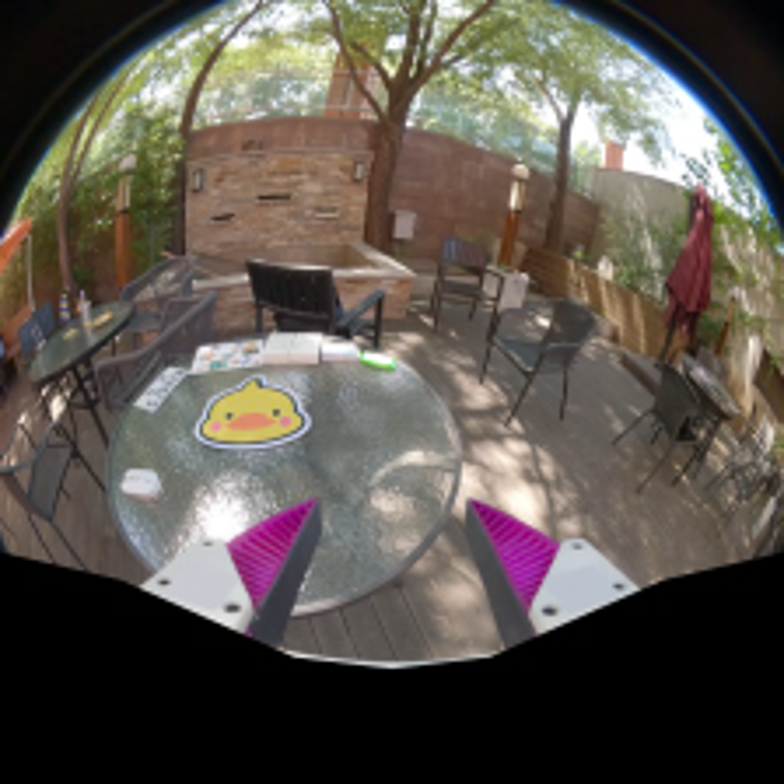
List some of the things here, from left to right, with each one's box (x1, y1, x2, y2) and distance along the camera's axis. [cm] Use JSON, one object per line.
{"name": "black patio chair", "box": [119, 256, 196, 346], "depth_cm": 203.4}
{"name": "sticker sheet", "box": [133, 368, 189, 413], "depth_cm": 59.9}
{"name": "sticker sheet", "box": [192, 340, 262, 374], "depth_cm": 76.1}
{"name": "yellow duck cutout", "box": [196, 374, 312, 448], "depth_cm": 59.4}
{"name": "black patio chair", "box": [245, 259, 385, 346], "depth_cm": 125.4}
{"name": "green object", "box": [360, 350, 396, 371], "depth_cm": 80.7}
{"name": "black patio chair", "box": [430, 238, 497, 332], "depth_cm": 397.8}
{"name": "black patio chair", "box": [480, 301, 595, 424], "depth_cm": 171.3}
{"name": "wooden lamp post", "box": [497, 164, 528, 270], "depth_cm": 320.6}

